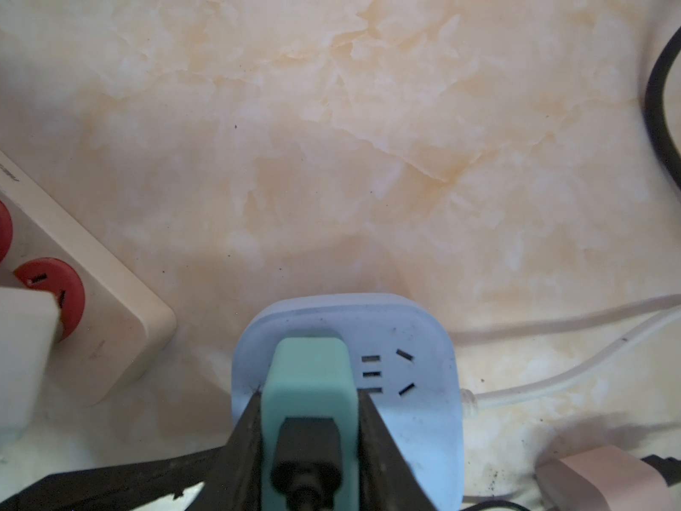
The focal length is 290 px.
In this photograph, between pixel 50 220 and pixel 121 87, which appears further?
pixel 121 87

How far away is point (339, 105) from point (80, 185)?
0.155m

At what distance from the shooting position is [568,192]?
0.597ft

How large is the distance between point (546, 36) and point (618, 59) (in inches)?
1.79

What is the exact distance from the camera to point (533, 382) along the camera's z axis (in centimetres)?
17.5

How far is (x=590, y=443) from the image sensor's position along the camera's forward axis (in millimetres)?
178

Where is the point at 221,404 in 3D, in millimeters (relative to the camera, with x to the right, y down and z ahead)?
(-65, 76, 152)

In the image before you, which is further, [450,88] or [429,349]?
[450,88]

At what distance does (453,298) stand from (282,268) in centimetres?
9.8

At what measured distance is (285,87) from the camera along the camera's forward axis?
0.164 m

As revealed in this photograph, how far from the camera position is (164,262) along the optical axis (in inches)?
5.95

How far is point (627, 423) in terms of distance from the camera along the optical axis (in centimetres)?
18.0

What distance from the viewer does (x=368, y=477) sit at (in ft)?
0.231

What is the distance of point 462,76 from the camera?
17.8cm

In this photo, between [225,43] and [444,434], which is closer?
[444,434]

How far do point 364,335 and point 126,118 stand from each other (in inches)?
6.81

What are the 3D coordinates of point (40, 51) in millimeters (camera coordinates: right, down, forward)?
(-177, -112, 146)

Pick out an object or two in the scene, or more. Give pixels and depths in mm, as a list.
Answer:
- table (310, 155): 164 mm
- pale-blue socket block (407, 335): 132 mm
- teal plastic charger plug (306, 368): 85 mm
